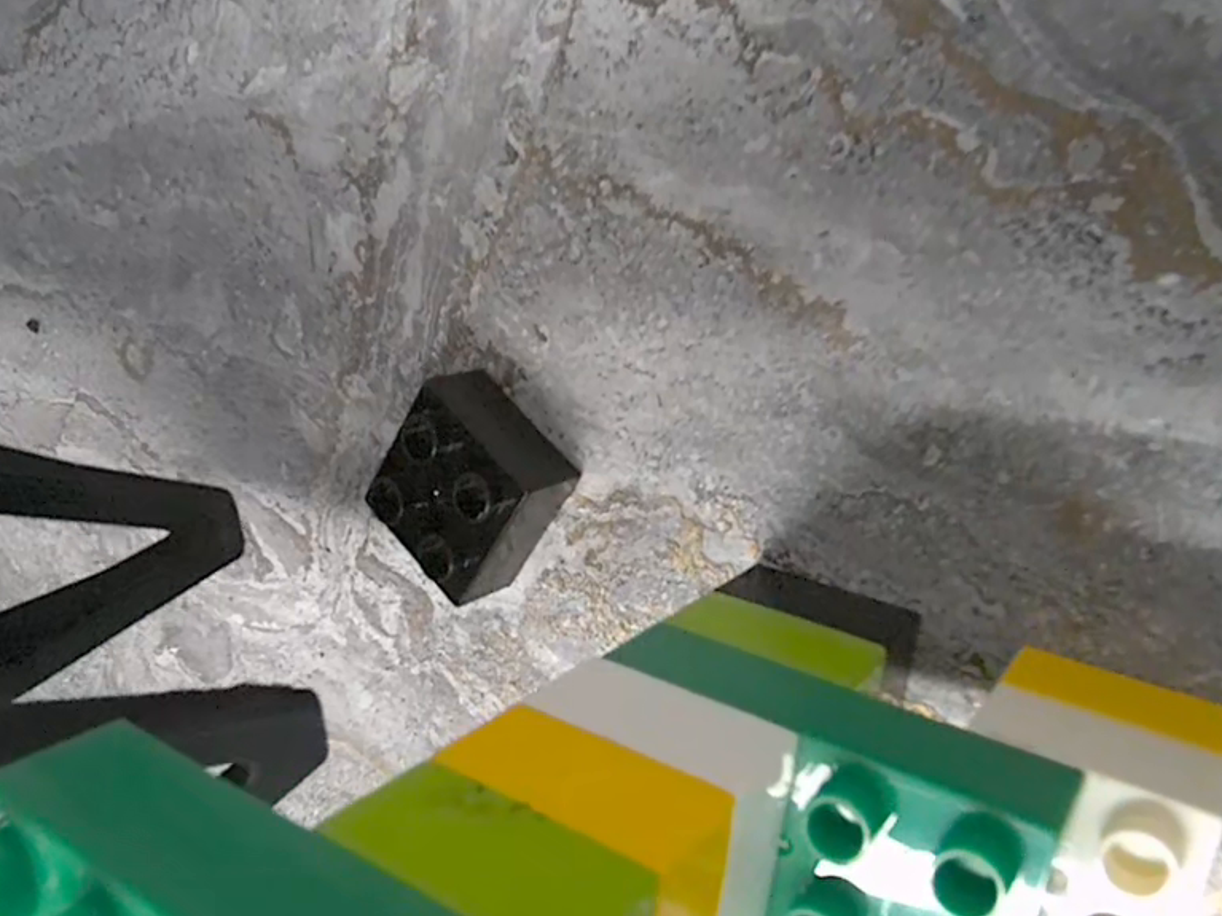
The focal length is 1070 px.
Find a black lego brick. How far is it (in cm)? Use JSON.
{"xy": [470, 486], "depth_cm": 21.2}
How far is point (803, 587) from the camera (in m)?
0.188
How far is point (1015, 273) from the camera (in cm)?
16.4
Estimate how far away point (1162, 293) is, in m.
0.154
